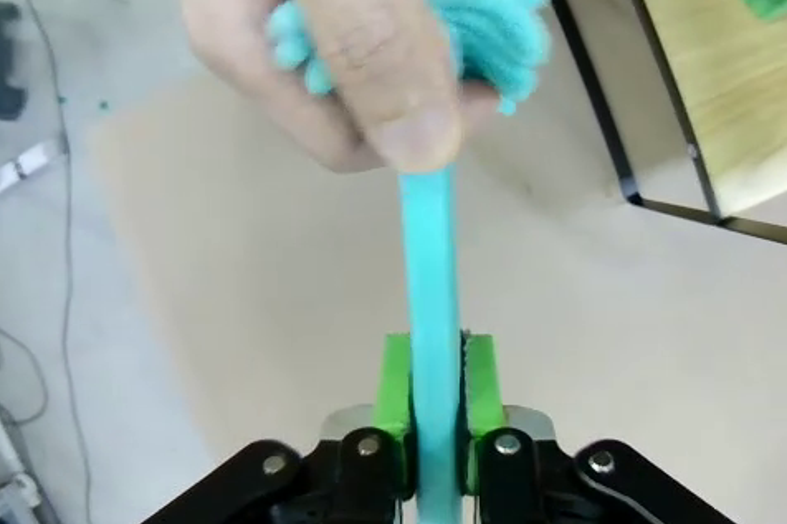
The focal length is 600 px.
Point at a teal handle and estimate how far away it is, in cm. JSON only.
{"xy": [429, 200], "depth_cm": 11.9}
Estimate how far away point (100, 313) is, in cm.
139.8
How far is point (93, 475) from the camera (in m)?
1.419
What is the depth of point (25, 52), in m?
1.389
